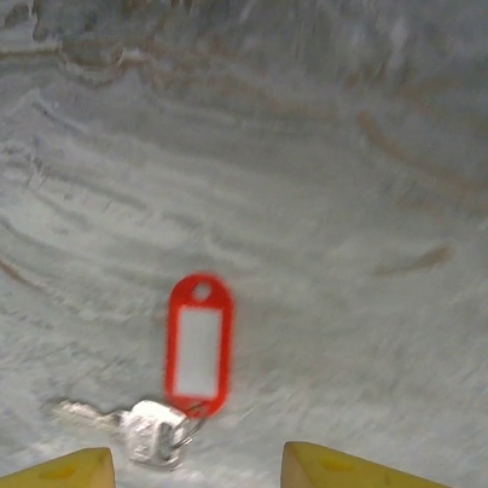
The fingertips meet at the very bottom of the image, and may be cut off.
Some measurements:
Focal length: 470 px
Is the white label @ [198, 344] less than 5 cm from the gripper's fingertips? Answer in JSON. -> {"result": false}
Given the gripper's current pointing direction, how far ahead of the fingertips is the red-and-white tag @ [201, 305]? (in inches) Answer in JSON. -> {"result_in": 2.8}
